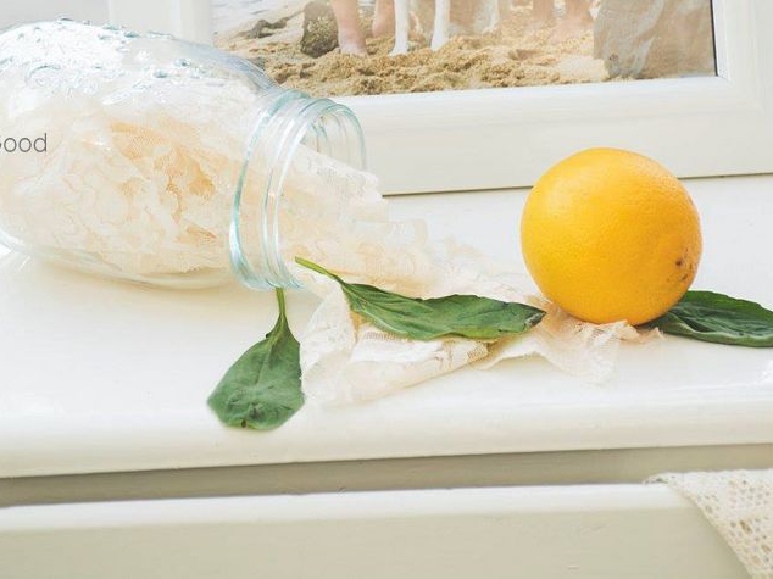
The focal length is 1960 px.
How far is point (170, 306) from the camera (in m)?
0.816
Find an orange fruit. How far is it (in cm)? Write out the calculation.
Position in the image: (610, 235)
Edges: (532, 189), (690, 284)
Size in the image = √((690 − 532)² + (284 − 189)²) = 184 px
True size ≈ 7.2 cm
Depth = focal length × true size / size in the image = 1960 × 7.2 / 184 = 76.7 cm
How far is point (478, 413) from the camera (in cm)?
73.4
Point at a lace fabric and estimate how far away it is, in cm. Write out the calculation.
Position in the image: (412, 362)
Edges: (302, 335), (656, 333)
Size in the image = √((656 − 302)² + (335 − 333)²) = 354 px
True size ≈ 13.9 cm
Depth = focal length × true size / size in the image = 1960 × 13.9 / 354 = 77.0 cm
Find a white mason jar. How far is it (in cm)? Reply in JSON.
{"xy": [153, 159], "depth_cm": 79.4}
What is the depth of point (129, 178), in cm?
79.3
